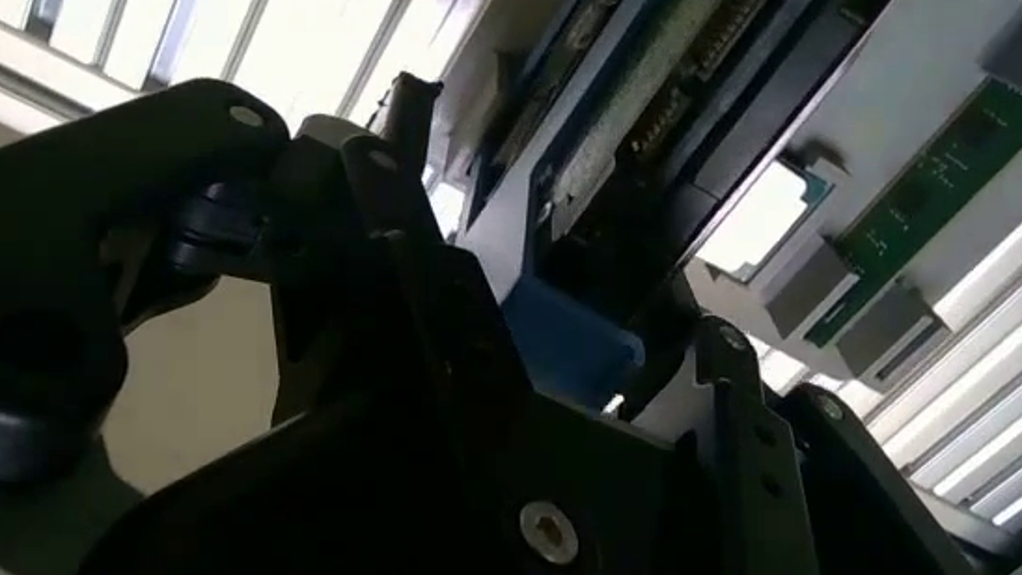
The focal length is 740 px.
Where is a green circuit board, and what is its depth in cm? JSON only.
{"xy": [1000, 118], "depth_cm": 23.2}
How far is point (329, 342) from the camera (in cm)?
9.7
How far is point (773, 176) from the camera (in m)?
0.25
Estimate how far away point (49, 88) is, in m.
0.27
